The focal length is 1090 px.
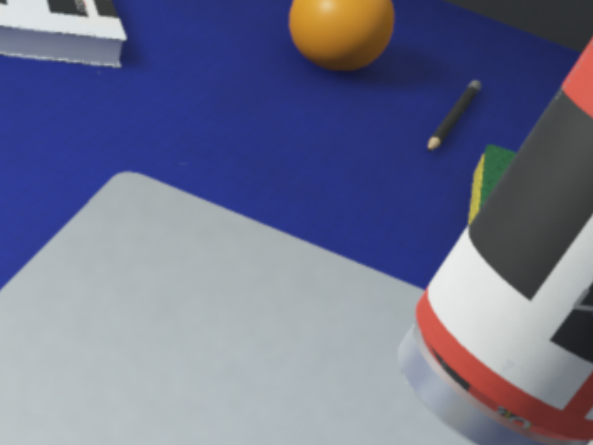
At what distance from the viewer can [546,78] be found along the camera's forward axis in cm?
92.6

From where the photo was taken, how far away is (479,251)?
1.232ft

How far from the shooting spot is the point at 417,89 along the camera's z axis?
0.835 m

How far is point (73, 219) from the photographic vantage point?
568 millimetres

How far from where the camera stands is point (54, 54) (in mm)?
711

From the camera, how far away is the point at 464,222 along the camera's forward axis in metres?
0.686

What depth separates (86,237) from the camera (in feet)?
1.831

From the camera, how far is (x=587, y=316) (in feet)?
1.160

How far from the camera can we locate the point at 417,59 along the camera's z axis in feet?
2.901
